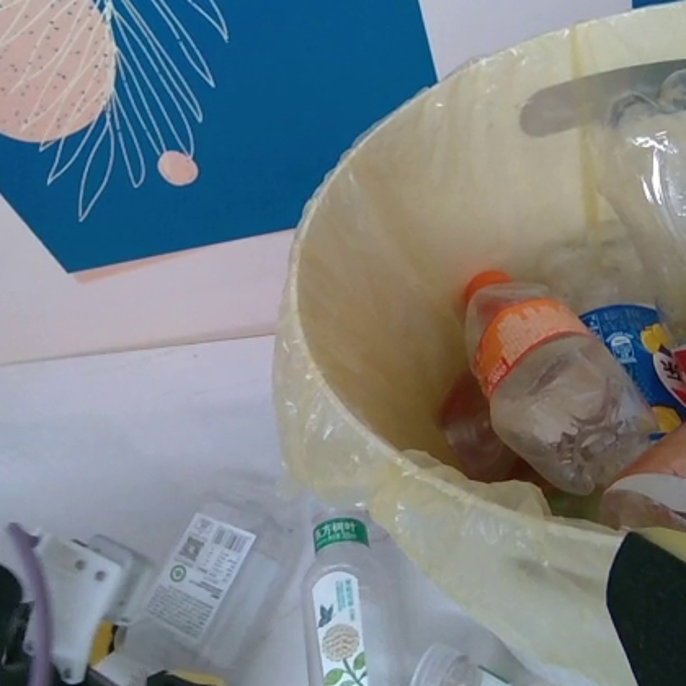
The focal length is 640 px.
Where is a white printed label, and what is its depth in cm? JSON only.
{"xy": [198, 575], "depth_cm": 47.3}
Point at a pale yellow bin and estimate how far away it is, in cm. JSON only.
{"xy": [445, 195], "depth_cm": 35.1}
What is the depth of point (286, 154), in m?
0.523
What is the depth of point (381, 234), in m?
0.324
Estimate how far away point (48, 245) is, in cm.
65.7
